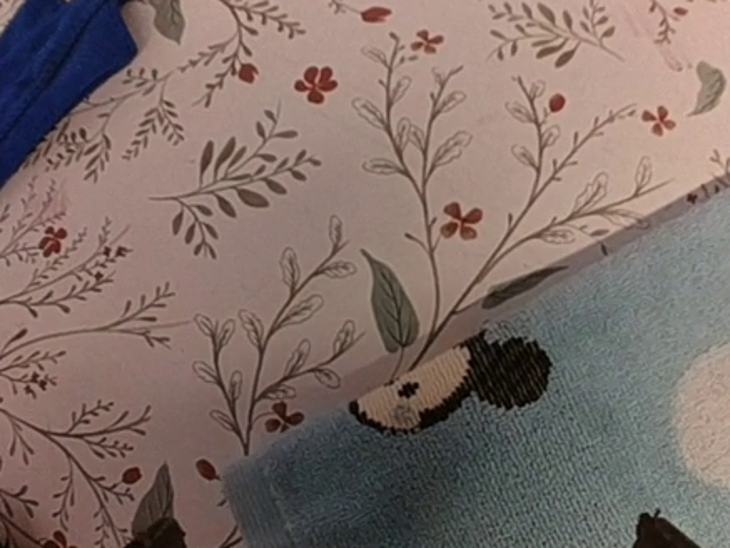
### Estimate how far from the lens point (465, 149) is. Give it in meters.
about 0.192 meters

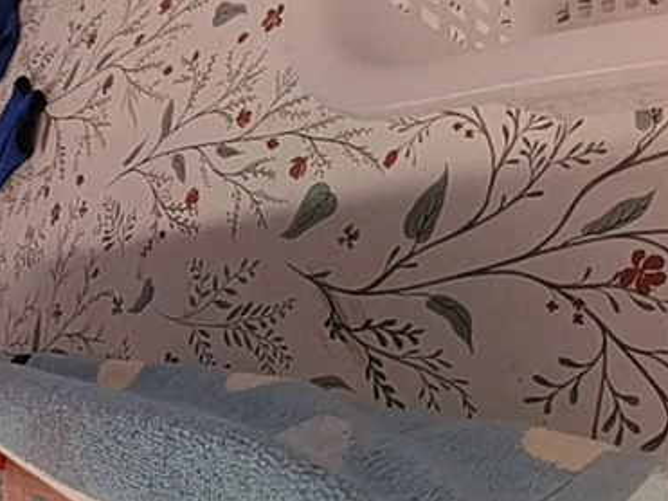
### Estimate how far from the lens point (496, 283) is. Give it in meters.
about 0.221 meters

